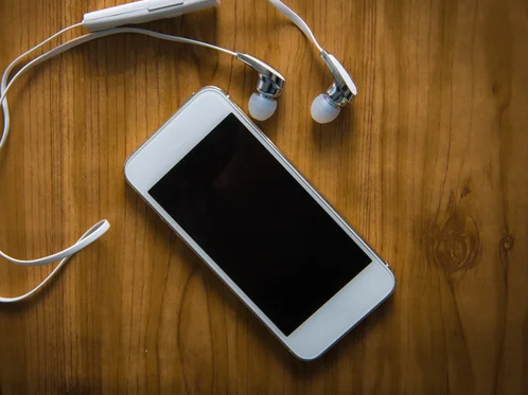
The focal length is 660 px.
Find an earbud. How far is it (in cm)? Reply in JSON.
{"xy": [334, 92], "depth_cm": 29.8}
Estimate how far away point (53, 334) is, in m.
0.32
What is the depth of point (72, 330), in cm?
32.2
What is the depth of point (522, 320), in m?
0.32
